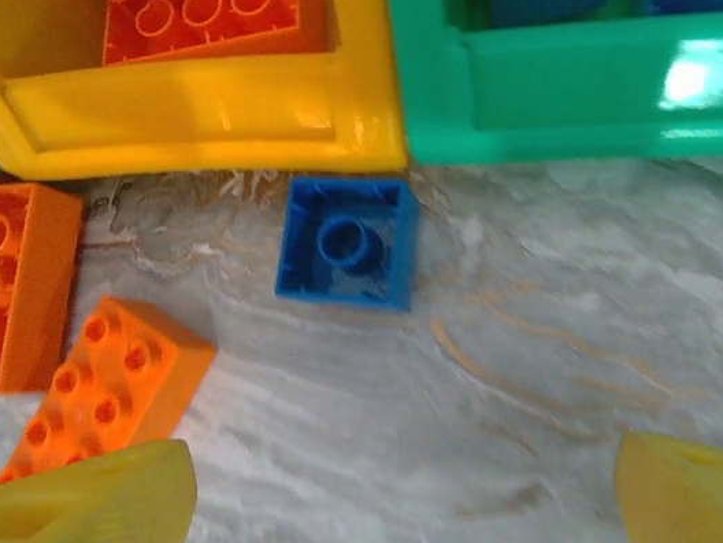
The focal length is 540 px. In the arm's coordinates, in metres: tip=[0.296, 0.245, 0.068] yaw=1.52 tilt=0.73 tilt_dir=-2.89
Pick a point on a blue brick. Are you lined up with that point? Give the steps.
Blue brick: pixel (349, 228)
Where the gripper would land if it went straight down: (455, 438)
Error right in the picture ≈ -0.022 m
Error up in the picture ≈ 0.054 m
Picture right, in the arm's axes = (cos(yaw), sin(yaw)) = (cos(1.52), sin(1.52)) = (0.051, 0.999)
Picture up, in the arm's axes = (-sin(yaw), cos(yaw)) = (-0.999, 0.051)
Move = error right × picture right + error up × picture up = -0.022 × (0.051, 0.999) + 0.054 × (-0.999, 0.051) = (-0.055, -0.019) m
New position = tip + move = (0.296, 0.245) + (-0.055, -0.019) = (0.241, 0.226) m
Length of the move = √((-0.055)² + (-0.019)²) = 0.058 m
Lined up (within 0.02 m)? 0.058 ≥ 0.02, so no
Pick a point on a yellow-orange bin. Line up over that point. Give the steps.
Yellow-orange bin: pixel (58, 115)
Where the gripper would land if it went straight down: (455, 438)
Error right in the picture ≈ -0.092 m
Error up in the picture ≈ 0.084 m
Picture right, in the arm's axes = (cos(yaw), sin(yaw)) = (cos(1.52), sin(1.52)) = (0.051, 0.999)
Picture up, in the arm's axes = (-sin(yaw), cos(yaw)) = (-0.999, 0.051)
Move = error right × picture right + error up × picture up = -0.092 × (0.051, 0.999) + 0.084 × (-0.999, 0.051) = (-0.089, -0.088) m
New position = tip + move = (0.296, 0.245) + (-0.089, -0.088) = (0.207, 0.157) m
Length of the move = √((-0.089)² + (-0.088)²) = 0.125 m
Already lined up (within 0.02 m)? 0.125 ≥ 0.02, so no
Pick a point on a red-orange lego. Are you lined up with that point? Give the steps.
Red-orange lego: pixel (18, 228)
Where the gripper would land if it went straight down: (455, 438)
Error right in the picture ≈ -0.130 m
Error up in the picture ≈ 0.064 m
Picture right, in the arm's axes = (cos(yaw), sin(yaw)) = (cos(1.52), sin(1.52)) = (0.051, 0.999)
Picture up, in the arm's axes = (-sin(yaw), cos(yaw)) = (-0.999, 0.051)
Move = error right × picture right + error up × picture up = -0.130 × (0.051, 0.999) + 0.064 × (-0.999, 0.051) = (-0.071, -0.127) m
New position = tip + move = (0.296, 0.245) + (-0.071, -0.127) = (0.225, 0.118) m
Length of the move = √((-0.071)² + (-0.127)²) = 0.145 m
Lined up (within 0.02 m)? 0.145 ≥ 0.02, so no
